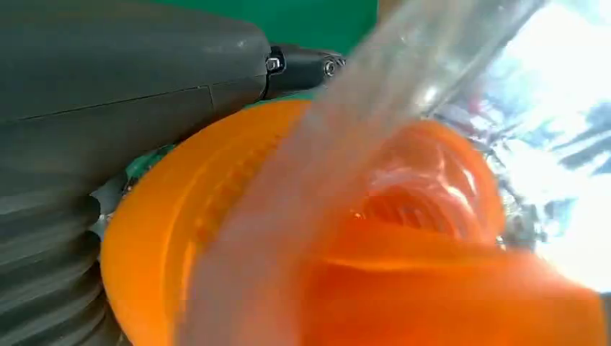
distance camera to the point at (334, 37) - 53.5cm
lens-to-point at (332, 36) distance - 53.0cm
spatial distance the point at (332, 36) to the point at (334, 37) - 0.7cm
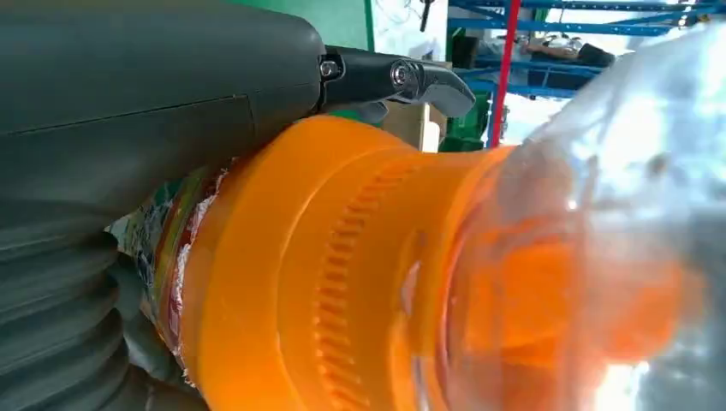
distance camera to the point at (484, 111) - 246.7cm
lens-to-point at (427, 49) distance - 99.3cm
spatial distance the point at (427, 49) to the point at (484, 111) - 161.2cm
